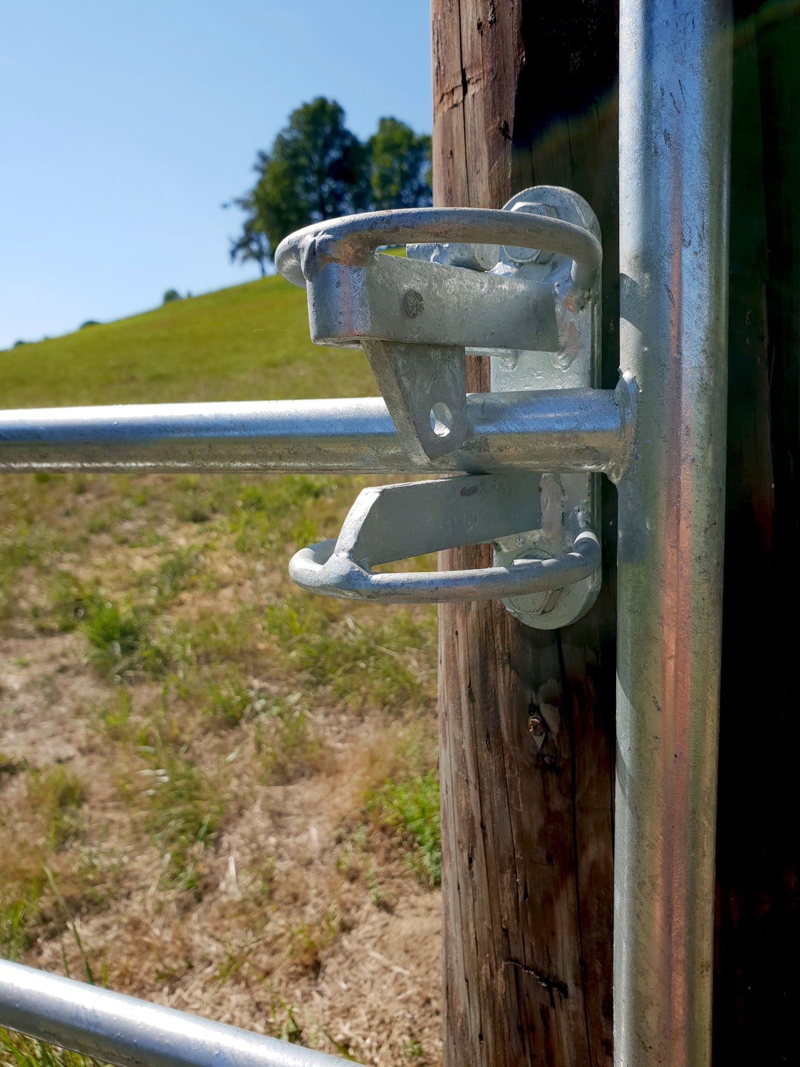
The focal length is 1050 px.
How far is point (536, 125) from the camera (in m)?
0.62
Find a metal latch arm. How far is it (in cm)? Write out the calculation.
Location: (438, 530)
Edge pixels: (293, 556), (590, 532)
Span in the image = √((590 − 293)² + (556 − 532)²) = 298 px
Actual span ≈ 13.9 cm
Distance from the camera = focal length × actual span ÷ span in the image = 1050 × 13.9 ÷ 298 = 49.0 cm
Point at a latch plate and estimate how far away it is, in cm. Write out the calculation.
Location: (545, 375)
Edge pixels: (532, 189), (558, 624)
Span in the image = √((558 − 532)² + (624 − 189)²) = 436 px
Actual span ≈ 24.7 cm
Distance from the camera = focal length × actual span ÷ span in the image = 1050 × 24.7 ÷ 436 = 59.5 cm
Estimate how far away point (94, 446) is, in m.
0.60
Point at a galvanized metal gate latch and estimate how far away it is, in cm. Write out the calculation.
Location: (429, 403)
Edge pixels: (451, 208), (519, 618)
Span in the image = √((519 − 451)² + (618 − 208)²) = 416 px
Actual span ≈ 19.4 cm
Distance from the camera = focal length × actual span ÷ span in the image = 1050 × 19.4 ÷ 416 = 49.0 cm
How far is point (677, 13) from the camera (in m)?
0.47
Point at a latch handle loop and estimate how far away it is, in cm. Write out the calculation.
Location: (432, 230)
Edge pixels: (278, 246), (592, 236)
Span in the image = √((592 − 278)² + (246 − 236)²) = 314 px
Actual span ≈ 12.8 cm
Distance from the camera = focal length × actual span ÷ span in the image = 1050 × 12.8 ÷ 314 = 42.8 cm
